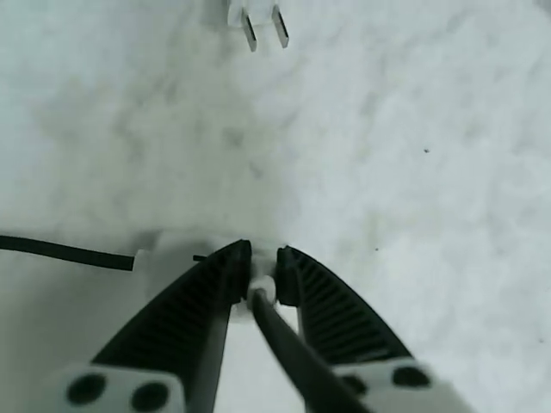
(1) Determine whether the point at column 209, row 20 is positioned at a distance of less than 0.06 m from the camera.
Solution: no
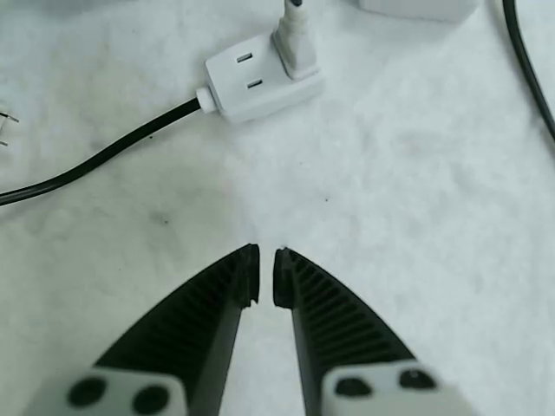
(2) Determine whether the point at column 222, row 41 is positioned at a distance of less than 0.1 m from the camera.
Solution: no
